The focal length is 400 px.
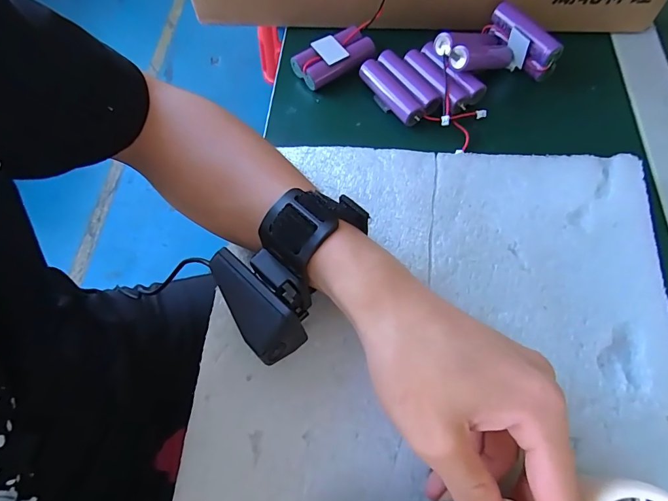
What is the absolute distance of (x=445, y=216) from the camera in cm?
27.3

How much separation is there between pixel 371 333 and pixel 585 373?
0.14m

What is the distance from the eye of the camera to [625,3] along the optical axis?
1.075 feet

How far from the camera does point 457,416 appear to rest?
15.5 centimetres

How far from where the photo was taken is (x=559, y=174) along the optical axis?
27.7cm

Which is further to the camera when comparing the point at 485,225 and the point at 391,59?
the point at 391,59

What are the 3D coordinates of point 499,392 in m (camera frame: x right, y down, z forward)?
(0.065, 0.056, 0.154)

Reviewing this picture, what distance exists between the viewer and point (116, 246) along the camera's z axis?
1113 millimetres

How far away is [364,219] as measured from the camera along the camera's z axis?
22.3 centimetres

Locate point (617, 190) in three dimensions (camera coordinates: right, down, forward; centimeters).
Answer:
(19.6, -4.2, 26.9)

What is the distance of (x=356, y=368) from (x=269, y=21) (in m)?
0.32

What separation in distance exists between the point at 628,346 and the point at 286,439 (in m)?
0.21

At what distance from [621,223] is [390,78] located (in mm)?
202

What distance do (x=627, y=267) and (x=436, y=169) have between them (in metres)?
0.14

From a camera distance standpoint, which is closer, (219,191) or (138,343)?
(219,191)

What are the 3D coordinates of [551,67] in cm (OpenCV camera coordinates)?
(17.8, -15.0, 31.9)

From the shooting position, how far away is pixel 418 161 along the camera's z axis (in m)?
0.30

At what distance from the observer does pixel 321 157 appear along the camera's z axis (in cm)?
30.5

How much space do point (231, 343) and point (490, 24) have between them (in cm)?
33.4

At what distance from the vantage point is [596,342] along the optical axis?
0.24 metres

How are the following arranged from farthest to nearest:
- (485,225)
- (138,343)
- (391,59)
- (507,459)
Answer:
(138,343) → (391,59) → (485,225) → (507,459)

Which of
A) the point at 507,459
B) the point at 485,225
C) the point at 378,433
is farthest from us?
the point at 485,225

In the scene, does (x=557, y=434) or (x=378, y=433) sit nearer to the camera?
(x=557, y=434)
